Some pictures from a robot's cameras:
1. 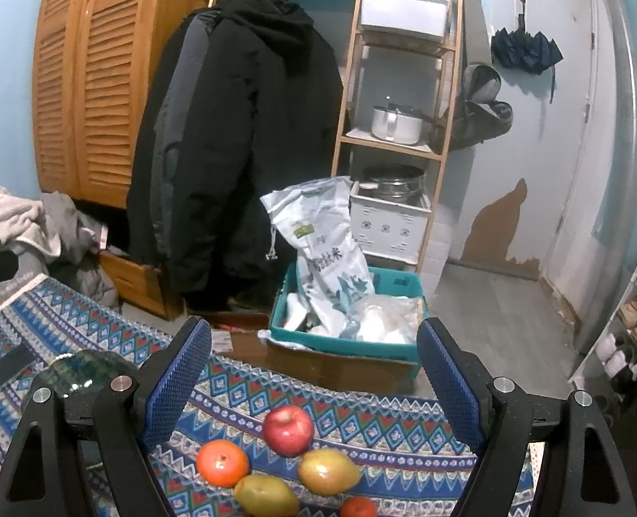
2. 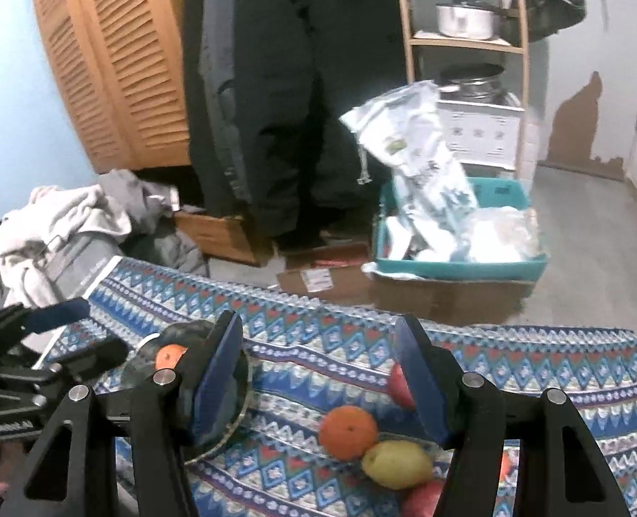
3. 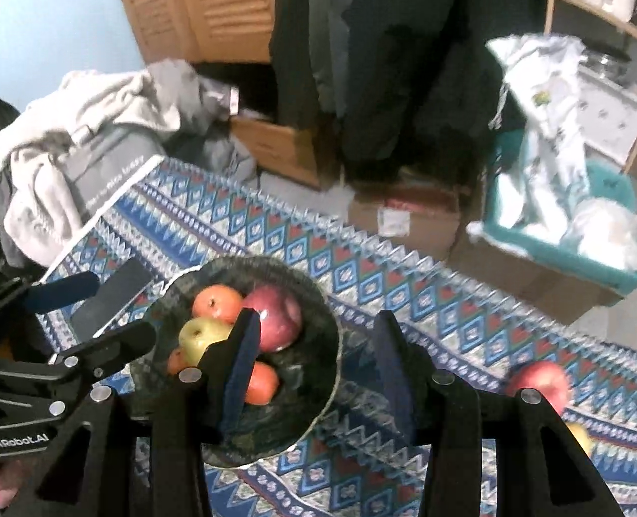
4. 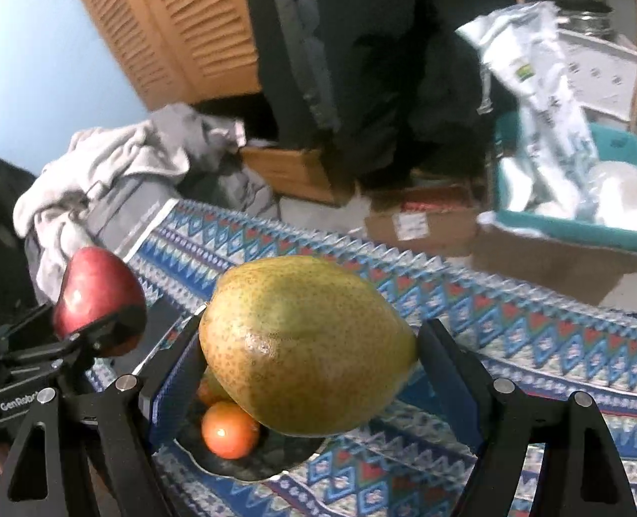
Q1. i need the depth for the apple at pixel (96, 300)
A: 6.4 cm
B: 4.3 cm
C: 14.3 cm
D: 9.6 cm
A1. C

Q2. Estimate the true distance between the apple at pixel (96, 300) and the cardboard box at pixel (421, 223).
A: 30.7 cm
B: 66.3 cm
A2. B

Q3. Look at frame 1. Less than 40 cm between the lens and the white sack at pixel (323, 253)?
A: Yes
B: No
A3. B

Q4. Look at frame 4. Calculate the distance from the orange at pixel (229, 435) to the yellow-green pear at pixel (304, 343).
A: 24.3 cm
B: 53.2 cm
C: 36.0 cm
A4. A

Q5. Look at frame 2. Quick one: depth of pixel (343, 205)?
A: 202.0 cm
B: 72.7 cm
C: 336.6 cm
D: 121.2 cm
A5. B

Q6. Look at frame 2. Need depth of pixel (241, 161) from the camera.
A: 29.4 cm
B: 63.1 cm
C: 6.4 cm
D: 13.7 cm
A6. B

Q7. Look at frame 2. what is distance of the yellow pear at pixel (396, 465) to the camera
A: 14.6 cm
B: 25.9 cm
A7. B

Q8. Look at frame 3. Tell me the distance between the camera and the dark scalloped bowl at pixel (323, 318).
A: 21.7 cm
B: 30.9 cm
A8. B

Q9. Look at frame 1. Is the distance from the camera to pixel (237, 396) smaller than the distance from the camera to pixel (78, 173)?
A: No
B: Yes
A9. B

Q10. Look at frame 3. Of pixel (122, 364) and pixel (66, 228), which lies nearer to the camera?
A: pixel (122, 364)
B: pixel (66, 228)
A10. A

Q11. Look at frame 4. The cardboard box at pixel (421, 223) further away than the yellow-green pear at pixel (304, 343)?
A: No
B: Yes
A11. B

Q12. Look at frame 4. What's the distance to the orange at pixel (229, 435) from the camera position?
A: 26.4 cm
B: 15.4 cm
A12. A

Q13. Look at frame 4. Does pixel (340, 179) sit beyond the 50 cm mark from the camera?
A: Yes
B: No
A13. A

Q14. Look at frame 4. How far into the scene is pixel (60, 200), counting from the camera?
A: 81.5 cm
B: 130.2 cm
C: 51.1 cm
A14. C

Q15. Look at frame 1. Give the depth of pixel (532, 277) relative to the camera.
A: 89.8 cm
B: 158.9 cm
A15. B

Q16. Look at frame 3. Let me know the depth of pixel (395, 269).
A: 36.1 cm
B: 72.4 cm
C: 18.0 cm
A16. A

